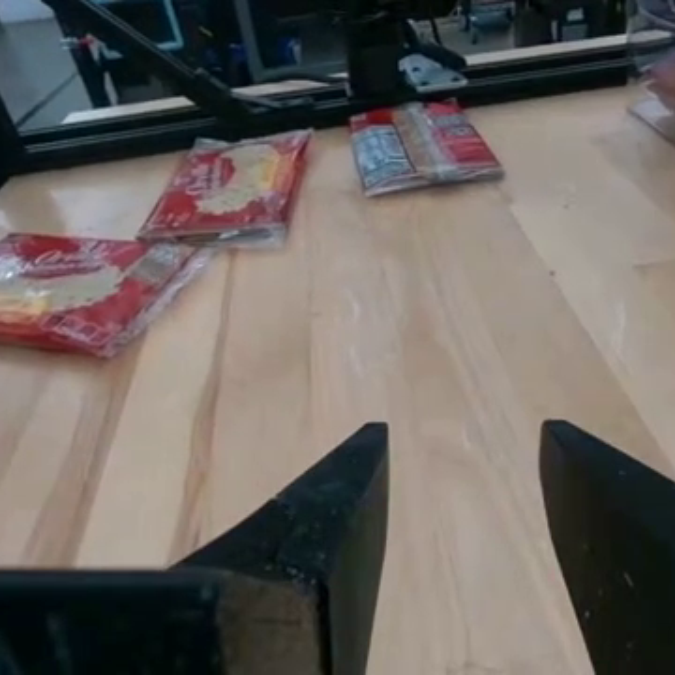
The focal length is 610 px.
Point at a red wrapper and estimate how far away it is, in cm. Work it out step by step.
Pixel: (420, 149)
Edges: (355, 155), (479, 137)
Apparent span = √((479 − 355)² + (155 − 137)²) = 125 px
Actual span ≈ 10.0 cm
Distance = focal length × actual span ÷ apparent span = 610 × 10.0 ÷ 125 = 48.8 cm
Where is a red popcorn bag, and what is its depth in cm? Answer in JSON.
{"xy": [60, 293], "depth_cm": 35.1}
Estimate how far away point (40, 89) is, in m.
3.647
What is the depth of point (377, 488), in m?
0.086
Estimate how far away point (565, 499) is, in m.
0.092
